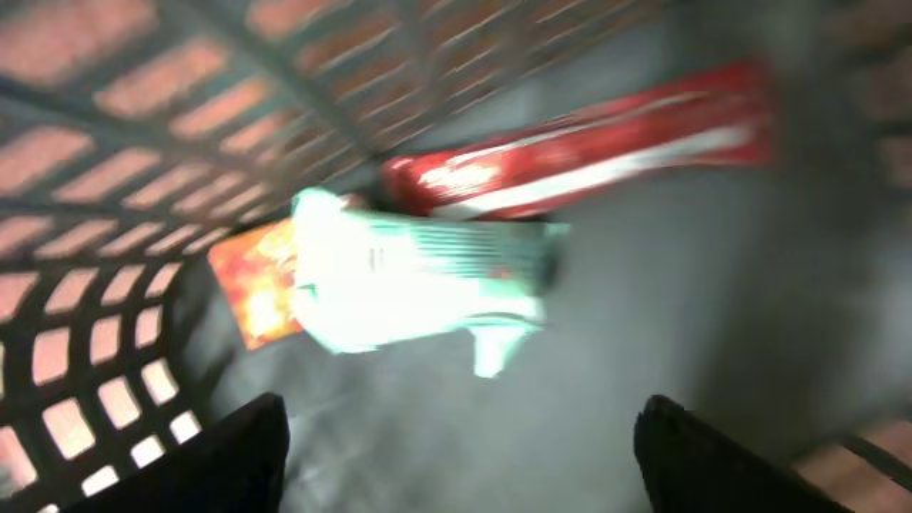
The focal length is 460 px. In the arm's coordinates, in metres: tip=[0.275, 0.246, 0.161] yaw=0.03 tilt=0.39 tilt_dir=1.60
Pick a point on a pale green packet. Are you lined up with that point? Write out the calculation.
Pale green packet: pixel (413, 271)
Spot straight below the gripper: (457, 321)
Error right in the image ≈ -0.017 m
Error up in the image ≈ 0.022 m
Image right, in the arm's axes = (cos(yaw), sin(yaw)) = (cos(0.03), sin(0.03)) = (1.000, 0.030)
Image up, in the arm's axes = (-sin(yaw), cos(yaw)) = (-0.030, 1.000)
Move = error right × image right + error up × image up = -0.017 × (1.000, 0.030) + 0.022 × (-0.030, 1.000) = (-0.018, 0.021) m
New position = tip + move = (0.275, 0.246) + (-0.018, 0.021) = (0.257, 0.267) m
Length of the move = √((-0.018)² + 0.021²) = 0.028 m
Lined up (within 0.02 m)? 0.028 ≥ 0.02, so no
